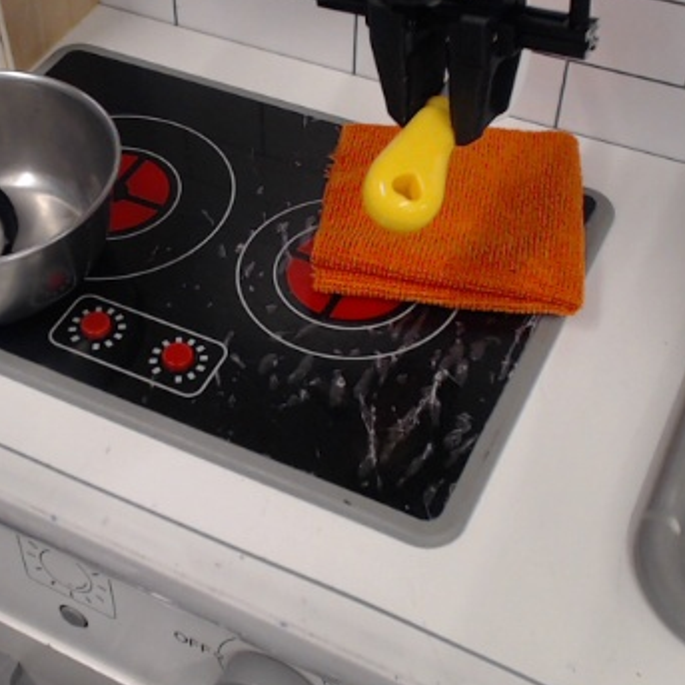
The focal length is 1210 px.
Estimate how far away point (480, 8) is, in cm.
39.0
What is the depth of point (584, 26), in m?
0.381
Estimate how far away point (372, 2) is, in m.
0.407
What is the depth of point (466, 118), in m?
0.414
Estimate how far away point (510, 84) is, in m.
0.423
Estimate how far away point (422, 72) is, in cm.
43.0
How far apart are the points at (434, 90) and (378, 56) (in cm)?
3.3
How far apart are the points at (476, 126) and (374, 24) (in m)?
0.049
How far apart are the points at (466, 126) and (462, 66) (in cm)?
2.4
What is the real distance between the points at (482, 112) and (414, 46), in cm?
3.4
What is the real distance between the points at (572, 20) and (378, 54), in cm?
6.9
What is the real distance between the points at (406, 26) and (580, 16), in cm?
6.0
